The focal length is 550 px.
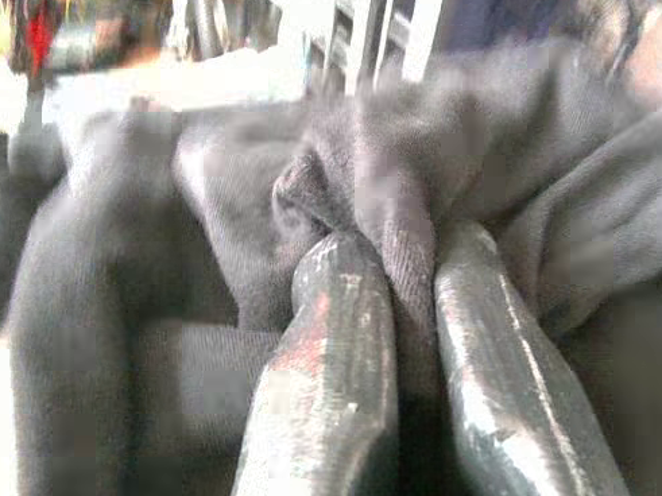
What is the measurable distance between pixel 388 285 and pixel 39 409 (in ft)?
0.168

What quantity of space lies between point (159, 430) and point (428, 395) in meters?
0.043

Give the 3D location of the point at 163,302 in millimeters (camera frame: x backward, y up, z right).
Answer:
(-98, -9, -29)

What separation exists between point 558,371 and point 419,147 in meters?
0.047

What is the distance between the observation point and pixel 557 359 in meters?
0.061

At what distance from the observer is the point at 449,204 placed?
9.4 cm

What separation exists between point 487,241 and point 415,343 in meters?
0.021

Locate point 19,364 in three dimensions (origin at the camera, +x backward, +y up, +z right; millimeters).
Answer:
(-81, -16, -44)

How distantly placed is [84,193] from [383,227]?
0.183 feet

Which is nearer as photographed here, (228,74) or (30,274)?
(30,274)

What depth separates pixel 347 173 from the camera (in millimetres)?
91

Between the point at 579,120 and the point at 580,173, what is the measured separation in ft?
0.041

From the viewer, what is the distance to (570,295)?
0.101 metres

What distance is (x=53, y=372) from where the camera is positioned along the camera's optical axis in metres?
0.082

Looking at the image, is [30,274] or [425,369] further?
[30,274]

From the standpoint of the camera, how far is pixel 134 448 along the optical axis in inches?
3.28

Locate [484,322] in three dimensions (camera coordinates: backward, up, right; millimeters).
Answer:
(-62, -8, 17)

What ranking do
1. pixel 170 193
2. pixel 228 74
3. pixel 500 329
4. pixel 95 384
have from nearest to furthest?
pixel 500 329
pixel 95 384
pixel 170 193
pixel 228 74

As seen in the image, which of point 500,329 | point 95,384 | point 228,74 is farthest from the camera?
point 228,74

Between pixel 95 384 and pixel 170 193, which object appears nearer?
pixel 95 384

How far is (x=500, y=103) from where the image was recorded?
0.111 m

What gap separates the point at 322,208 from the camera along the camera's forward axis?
0.089 meters

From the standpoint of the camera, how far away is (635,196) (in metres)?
0.103
